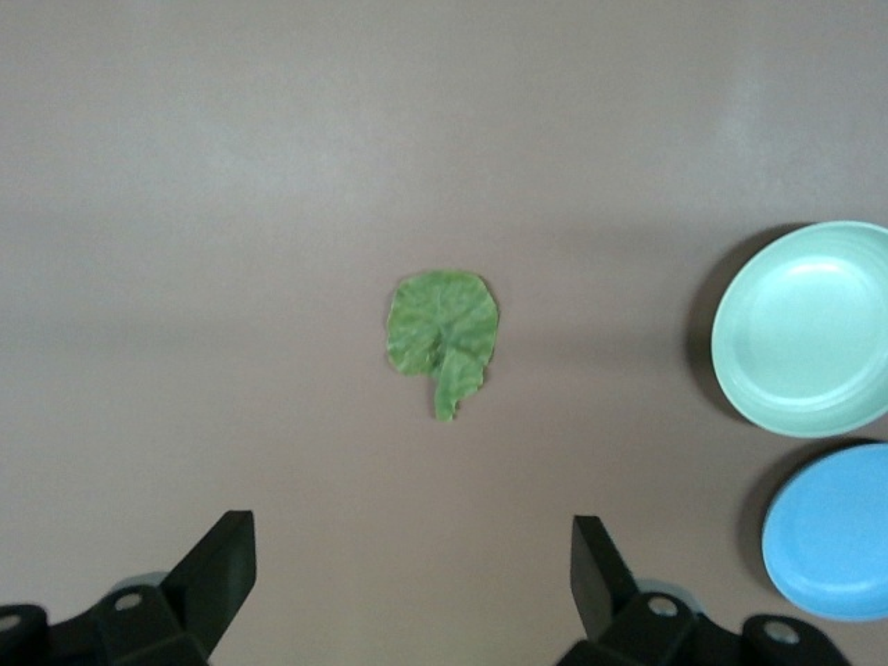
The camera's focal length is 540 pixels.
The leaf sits 511 millimetres from the camera.
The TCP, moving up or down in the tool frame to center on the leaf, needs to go 51 millimetres up.
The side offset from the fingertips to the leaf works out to 4 millimetres right.
